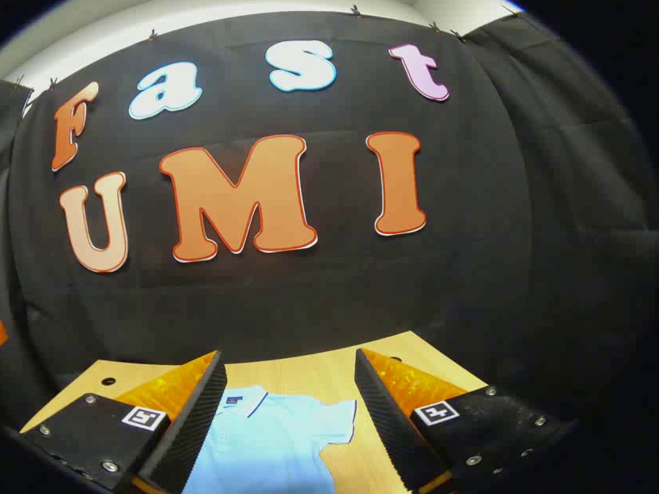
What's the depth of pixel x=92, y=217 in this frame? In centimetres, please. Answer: 48.2
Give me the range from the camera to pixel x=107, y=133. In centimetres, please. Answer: 45.3
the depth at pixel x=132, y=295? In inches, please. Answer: 21.2
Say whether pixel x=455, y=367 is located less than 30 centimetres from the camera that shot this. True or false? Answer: False
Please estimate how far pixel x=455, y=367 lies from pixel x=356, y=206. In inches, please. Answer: 20.8
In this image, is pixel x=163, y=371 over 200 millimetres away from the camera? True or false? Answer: True
